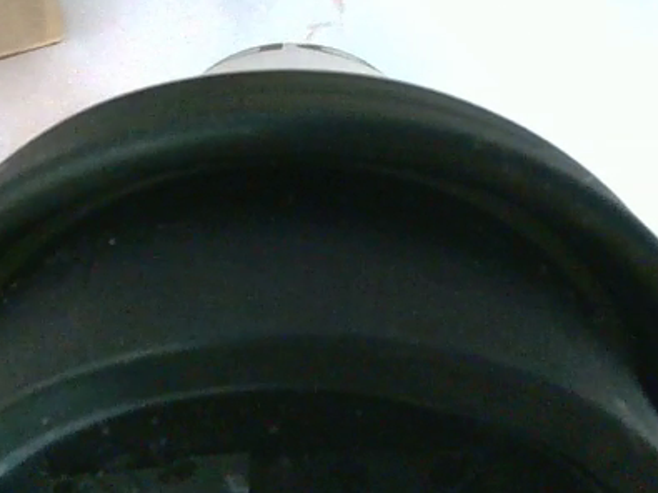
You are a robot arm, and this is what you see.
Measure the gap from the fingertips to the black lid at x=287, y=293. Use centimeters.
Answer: Around 5.3 centimeters
